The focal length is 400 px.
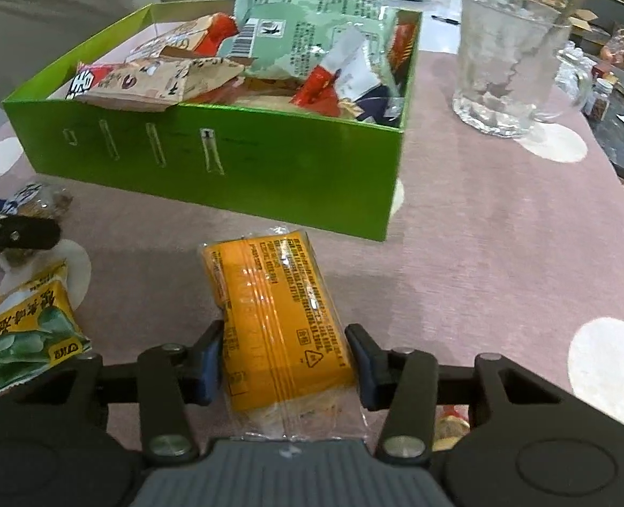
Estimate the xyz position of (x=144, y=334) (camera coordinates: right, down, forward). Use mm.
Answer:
(-80, 40, 177)

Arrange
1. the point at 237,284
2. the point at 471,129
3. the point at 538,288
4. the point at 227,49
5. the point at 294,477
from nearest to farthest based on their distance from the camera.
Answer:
1. the point at 294,477
2. the point at 237,284
3. the point at 538,288
4. the point at 227,49
5. the point at 471,129

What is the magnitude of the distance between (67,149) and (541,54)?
33.1 cm

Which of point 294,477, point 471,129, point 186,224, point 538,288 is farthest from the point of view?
point 471,129

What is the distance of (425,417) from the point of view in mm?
66

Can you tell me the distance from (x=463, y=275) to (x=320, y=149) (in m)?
0.097

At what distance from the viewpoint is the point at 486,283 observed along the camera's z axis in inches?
7.60

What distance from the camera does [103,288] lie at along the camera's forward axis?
0.194 m

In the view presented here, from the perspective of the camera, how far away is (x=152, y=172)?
22.1 cm

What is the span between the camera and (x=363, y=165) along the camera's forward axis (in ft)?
0.580

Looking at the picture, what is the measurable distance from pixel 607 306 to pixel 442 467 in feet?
0.632

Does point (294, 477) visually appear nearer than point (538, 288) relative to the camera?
Yes

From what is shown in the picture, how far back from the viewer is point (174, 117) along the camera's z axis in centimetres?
18.6

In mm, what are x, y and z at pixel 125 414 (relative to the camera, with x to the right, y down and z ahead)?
(-80, 71, 151)

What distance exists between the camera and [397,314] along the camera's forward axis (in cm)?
18.4

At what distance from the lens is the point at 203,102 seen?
0.696 feet

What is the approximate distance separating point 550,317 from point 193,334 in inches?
7.04

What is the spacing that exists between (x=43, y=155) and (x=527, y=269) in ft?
1.090

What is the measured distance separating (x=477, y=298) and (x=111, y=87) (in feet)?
0.750

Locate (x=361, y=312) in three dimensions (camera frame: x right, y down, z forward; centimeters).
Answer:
(2.3, 2.7, 18.5)

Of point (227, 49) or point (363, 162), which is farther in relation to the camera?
point (227, 49)

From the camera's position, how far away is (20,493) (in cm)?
3.7

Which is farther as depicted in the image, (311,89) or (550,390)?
(311,89)
